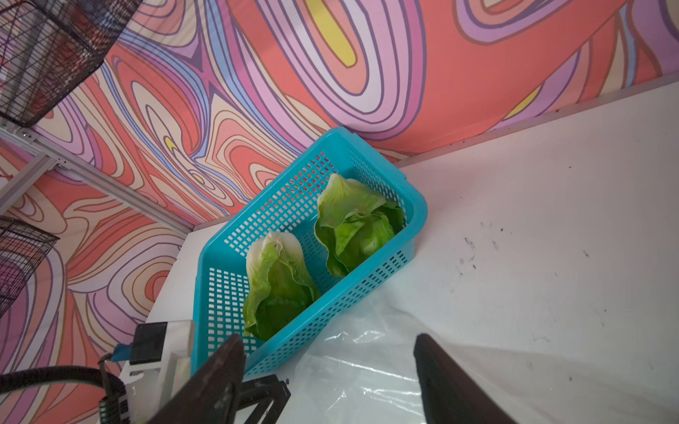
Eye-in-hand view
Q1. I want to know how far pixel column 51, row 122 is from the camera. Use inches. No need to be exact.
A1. 22 in

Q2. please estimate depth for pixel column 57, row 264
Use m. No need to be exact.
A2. 0.58 m

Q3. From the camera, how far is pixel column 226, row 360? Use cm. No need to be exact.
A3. 8 cm

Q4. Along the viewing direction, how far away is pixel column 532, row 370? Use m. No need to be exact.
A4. 0.22 m

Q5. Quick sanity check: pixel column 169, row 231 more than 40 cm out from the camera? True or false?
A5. True

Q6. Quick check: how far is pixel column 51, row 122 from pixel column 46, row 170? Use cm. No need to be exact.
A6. 11 cm

